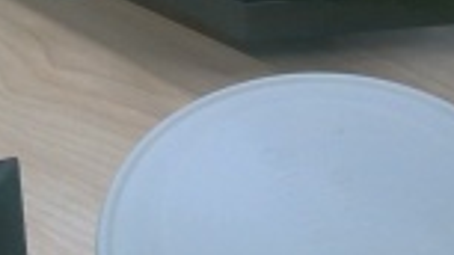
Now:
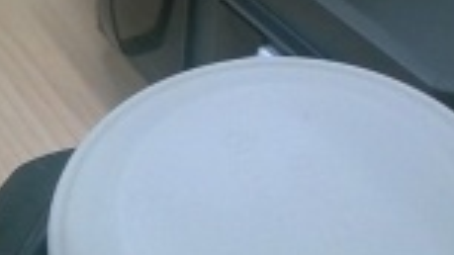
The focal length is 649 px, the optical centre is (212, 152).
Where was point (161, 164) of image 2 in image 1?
moved
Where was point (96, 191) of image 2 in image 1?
moved
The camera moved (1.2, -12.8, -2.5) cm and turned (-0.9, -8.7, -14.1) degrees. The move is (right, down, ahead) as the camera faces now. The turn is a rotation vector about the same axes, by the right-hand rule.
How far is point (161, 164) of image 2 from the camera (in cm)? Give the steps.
In image 1: it moved, so can't triangulate
Estimated depth ≈ 8.2 cm
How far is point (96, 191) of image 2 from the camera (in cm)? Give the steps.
In image 1: it moved, so can't triangulate
Estimated depth ≈ 7.9 cm
